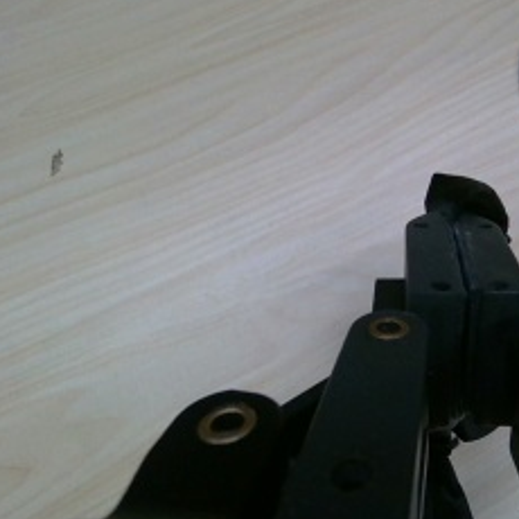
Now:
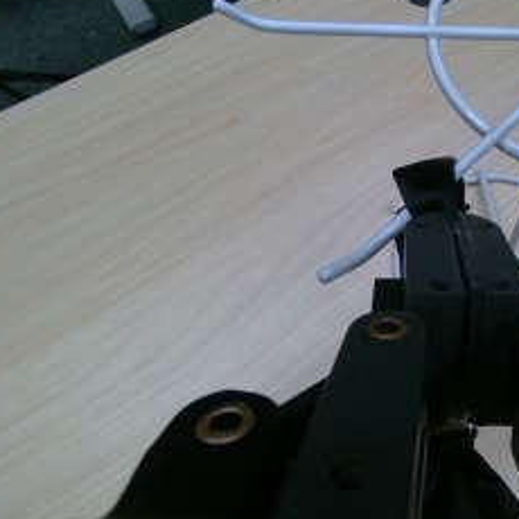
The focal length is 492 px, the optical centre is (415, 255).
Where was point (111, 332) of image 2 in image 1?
[210, 94]
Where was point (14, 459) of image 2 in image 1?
[101, 201]
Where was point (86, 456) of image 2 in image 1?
[178, 209]
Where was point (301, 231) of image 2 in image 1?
[422, 25]
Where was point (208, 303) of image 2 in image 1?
[318, 80]
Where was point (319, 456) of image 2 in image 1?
on the gripper
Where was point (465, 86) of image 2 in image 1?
out of view
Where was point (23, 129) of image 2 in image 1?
out of view
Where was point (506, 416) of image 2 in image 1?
on the gripper
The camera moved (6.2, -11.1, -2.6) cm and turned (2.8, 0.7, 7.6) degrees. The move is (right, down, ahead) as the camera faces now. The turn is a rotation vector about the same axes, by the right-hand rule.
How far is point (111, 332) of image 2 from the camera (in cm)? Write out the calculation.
In image 1: (210, 94)
Lens distortion: small
Without the rotation = (210, 94) rotated by (-2.8, -0.7, -7.6) degrees = (188, 148)
Disparity in y = 148 − 332 = -184 px
Pixels from centre = 148 − 255 = -107 px
Depth = (focal length × move down − pixels from centre × move ahead) ÷ disparity = (492 × (-11.1) − (-107) × (-2.6)) ÷ (-184) = (-5461.2 − 278.2) ÷ (-184) = -5739.4 ÷ (-184) = 31.2 cm
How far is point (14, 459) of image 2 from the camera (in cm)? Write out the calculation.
In image 1: (101, 201)
Lens distortion: small
Without the rotation = (101, 201) rotated by (-2.8, -0.7, -7.6) degrees = (90, 267)
Disparity in y = 267 − 459 = -192 px
Pixels from centre = 267 − 255 = 12 px
Depth = (focal length × move down − pixels from centre × move ahead) ÷ disparity = (492 × (-11.1) − 12 × (-2.6)) ÷ (-192) = (-5461.2 − (-31.2)) ÷ (-192) = -5430 ÷ (-192) = 28.3 cm
